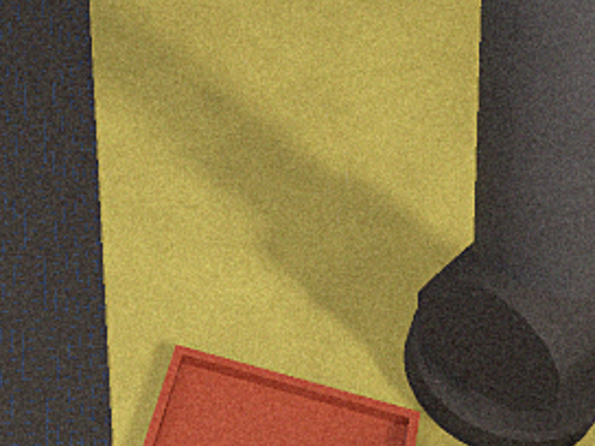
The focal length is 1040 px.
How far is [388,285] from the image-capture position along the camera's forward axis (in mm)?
807

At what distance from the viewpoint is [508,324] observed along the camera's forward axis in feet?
2.10

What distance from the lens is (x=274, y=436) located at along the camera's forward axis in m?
0.72

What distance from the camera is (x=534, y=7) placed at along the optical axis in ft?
1.68

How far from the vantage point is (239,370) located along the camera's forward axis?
733 millimetres

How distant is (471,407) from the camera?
0.71 meters

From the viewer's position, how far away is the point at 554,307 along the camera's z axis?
25.10 inches

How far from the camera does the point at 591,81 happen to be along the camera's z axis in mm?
536

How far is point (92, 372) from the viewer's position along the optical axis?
153.9 cm
